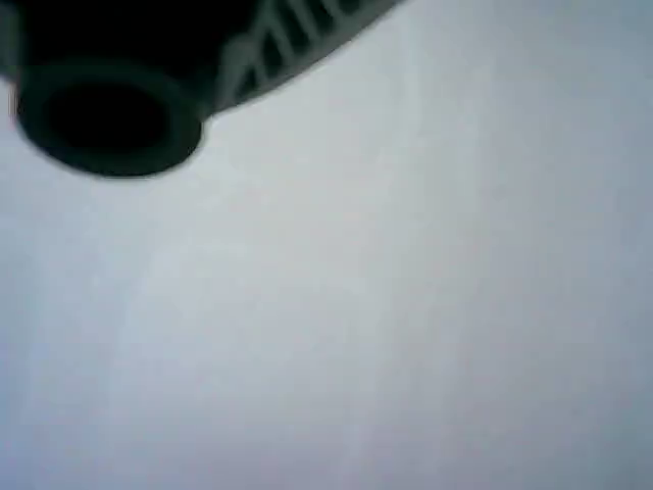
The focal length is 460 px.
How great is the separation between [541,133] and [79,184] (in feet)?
0.77

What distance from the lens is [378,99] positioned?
22.8cm

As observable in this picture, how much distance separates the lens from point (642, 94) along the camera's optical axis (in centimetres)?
22.7

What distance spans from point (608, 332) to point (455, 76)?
159 mm

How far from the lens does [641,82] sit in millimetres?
226

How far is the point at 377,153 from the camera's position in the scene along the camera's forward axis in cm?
23.3

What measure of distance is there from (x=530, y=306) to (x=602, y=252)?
4.6 centimetres

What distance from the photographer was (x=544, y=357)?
0.829 feet

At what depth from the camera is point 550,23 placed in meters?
0.22

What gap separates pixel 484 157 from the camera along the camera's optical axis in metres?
0.23

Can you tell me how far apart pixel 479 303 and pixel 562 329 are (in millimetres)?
48

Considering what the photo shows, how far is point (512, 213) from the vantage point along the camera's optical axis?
23.8 cm

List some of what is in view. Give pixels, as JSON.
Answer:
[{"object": "black sleeve", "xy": [107, 116]}]

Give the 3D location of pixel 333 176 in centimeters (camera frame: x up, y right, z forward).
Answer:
(3.1, 0.6, 23.5)

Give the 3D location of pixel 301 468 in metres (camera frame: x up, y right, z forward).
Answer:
(-0.131, -0.011, 0.266)
